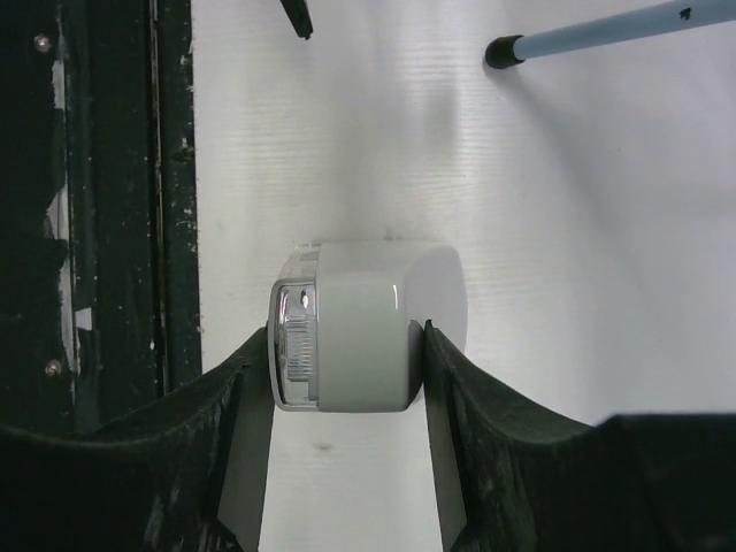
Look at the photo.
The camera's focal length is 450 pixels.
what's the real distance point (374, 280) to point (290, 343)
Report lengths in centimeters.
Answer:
It's about 3.1 centimeters.
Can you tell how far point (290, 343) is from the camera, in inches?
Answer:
5.3 inches, roughly.
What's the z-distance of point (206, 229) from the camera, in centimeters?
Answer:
Depth: 32.4 centimeters.
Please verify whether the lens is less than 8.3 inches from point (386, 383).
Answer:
yes
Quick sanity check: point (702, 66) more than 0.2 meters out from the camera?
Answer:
yes
